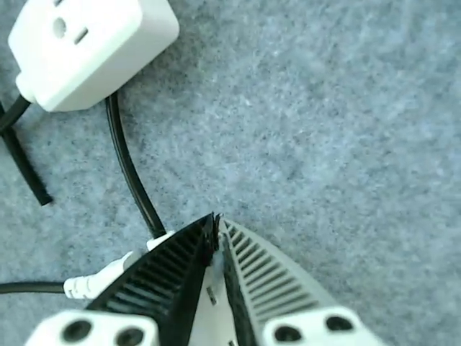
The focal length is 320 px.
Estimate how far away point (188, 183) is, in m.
0.124
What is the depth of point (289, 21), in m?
0.099
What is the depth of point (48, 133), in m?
0.129
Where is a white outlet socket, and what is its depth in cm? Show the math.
Position in the image: (86, 42)
Endpoints: (14, 55), (156, 55)
Size in pixels = 156 - 14 = 142 px
Physical size ≈ 4.3 cm
Depth = focal length * physical size / size in pixels = 320 * 4.3 / 142 = 9.7 cm
